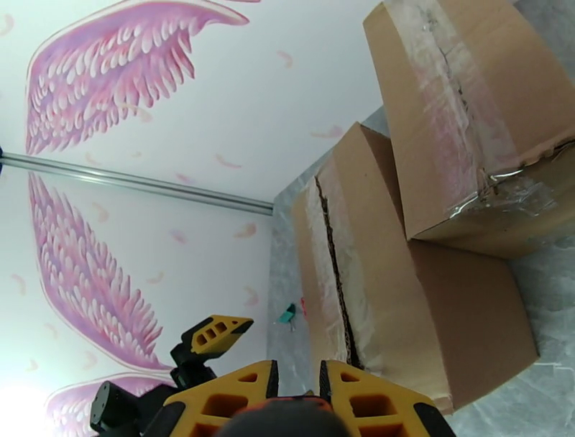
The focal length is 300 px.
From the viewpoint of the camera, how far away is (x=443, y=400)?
0.397 feet

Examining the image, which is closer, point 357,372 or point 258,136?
point 357,372

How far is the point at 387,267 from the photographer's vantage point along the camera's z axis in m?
0.18

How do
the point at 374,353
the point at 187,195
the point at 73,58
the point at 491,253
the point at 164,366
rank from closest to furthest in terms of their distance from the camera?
1. the point at 374,353
2. the point at 491,253
3. the point at 73,58
4. the point at 164,366
5. the point at 187,195

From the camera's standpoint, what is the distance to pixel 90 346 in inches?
24.31

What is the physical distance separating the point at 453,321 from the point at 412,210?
72 millimetres

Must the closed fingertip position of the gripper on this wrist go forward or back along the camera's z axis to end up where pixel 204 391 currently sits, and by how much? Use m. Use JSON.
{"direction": "back", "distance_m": 0.024}

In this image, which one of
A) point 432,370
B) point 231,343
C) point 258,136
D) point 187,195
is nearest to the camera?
point 432,370

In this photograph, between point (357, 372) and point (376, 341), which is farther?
point (376, 341)

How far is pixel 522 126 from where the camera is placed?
10.4 cm

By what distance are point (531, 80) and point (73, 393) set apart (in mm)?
1029

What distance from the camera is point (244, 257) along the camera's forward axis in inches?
34.43

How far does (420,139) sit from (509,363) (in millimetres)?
171

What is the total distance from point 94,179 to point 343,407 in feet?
3.00

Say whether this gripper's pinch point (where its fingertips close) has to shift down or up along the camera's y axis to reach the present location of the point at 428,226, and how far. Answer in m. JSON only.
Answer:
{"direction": "up", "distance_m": 0.046}

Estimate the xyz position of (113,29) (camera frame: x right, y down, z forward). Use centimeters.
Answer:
(-27.7, -28.9, 31.5)

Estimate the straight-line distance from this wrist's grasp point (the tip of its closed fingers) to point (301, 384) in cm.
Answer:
55.7

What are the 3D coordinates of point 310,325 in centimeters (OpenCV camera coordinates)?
(1.2, 9.1, 25.3)

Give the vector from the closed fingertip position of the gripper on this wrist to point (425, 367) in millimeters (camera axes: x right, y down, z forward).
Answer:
(68, 32, 51)

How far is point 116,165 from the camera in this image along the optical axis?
0.72 metres

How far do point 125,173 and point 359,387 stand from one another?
877mm

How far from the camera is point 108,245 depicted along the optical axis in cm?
71.9

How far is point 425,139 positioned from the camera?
6.68 inches

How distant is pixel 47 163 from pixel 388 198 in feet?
3.14

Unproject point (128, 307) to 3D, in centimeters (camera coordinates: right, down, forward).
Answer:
(-45.7, 23.4, 69.9)

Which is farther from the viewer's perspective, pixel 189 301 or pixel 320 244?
pixel 189 301

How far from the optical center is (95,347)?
2.044ft
